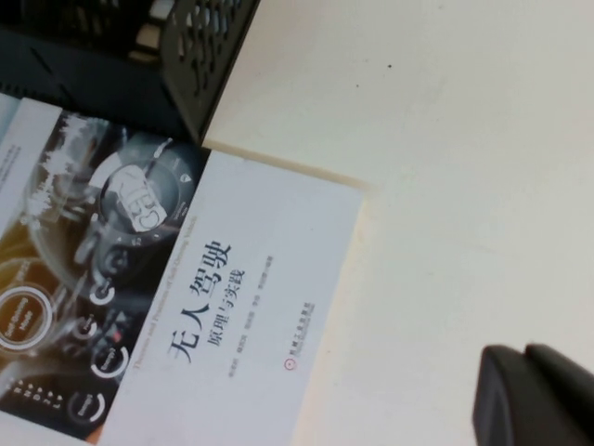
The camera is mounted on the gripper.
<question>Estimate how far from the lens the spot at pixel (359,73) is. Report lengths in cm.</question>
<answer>39.1</answer>
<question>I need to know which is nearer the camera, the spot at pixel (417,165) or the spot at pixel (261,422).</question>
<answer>spot at pixel (261,422)</answer>
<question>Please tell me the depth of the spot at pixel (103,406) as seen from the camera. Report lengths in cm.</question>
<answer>32.3</answer>
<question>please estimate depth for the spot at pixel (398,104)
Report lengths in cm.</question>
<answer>38.2</answer>
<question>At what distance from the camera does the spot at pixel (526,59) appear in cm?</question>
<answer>38.9</answer>
